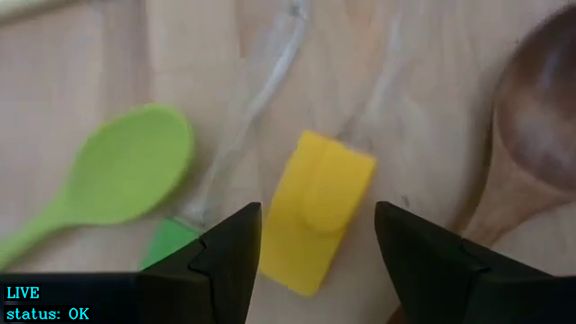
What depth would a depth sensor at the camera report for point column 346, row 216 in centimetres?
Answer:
about 11.2 cm
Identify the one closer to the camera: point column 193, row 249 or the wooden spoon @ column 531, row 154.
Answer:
point column 193, row 249
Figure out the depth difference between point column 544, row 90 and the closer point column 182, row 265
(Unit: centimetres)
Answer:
about 3.6 cm
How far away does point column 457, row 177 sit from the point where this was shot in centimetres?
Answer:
about 11.1 cm
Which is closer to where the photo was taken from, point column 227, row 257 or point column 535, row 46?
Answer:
point column 227, row 257
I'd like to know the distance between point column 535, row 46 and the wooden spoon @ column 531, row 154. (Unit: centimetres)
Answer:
about 3.9 cm
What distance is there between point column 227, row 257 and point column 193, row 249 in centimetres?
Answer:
about 0.9 cm
